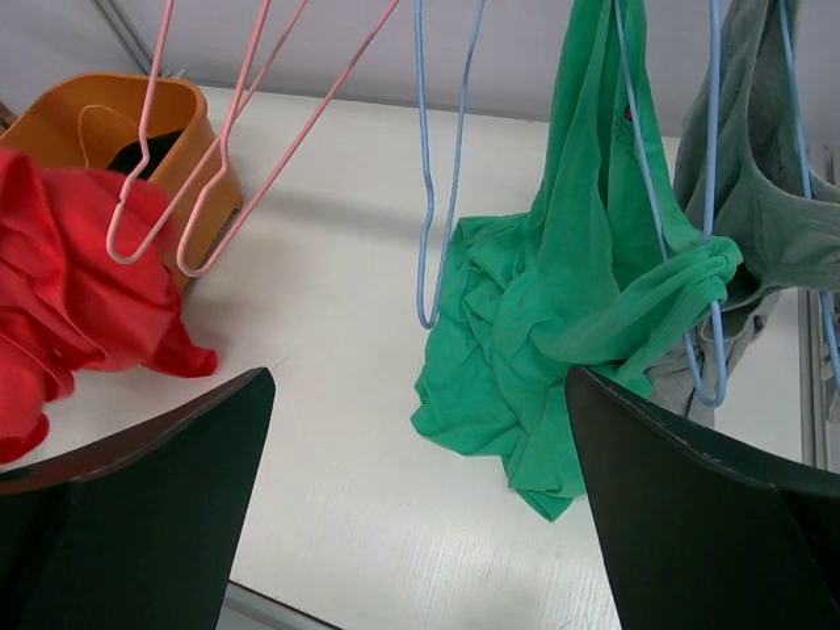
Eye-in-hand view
Should the camera pan left to bring the green cloth seen at (558, 285) to the centre of the shot?
Answer:
no
To tow the red garment seen at (80, 309) further from the centre of the photo, which side of it should the rope be tied to, left or right?
Answer:
left
